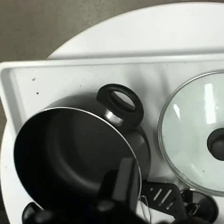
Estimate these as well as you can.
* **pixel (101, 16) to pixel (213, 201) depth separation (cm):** 67.2
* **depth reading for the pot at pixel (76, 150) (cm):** 73.7
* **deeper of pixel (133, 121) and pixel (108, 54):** pixel (108, 54)
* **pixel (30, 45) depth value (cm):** 147.7
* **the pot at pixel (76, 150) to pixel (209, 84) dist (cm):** 31.8
